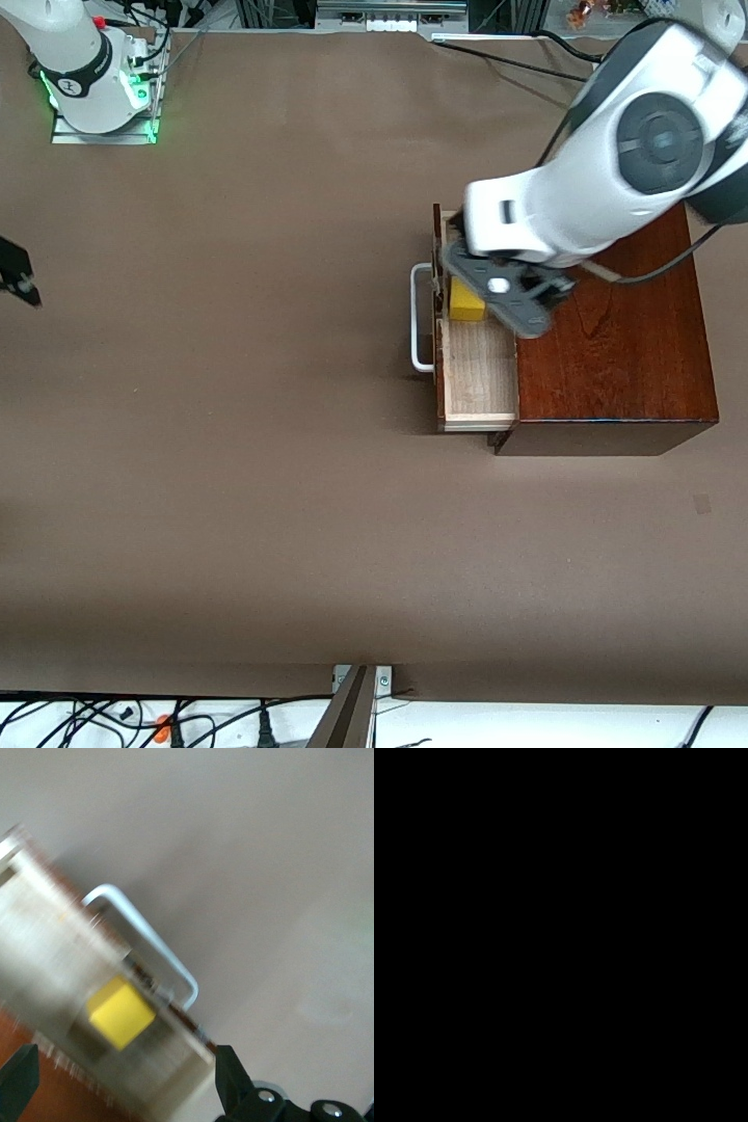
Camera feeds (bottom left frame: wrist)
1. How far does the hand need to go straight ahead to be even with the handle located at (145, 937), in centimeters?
31.5
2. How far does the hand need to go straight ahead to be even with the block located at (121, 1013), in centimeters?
13.1
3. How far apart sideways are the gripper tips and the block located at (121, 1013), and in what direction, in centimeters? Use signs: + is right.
-1.5
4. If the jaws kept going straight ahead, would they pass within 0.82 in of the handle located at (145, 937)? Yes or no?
No
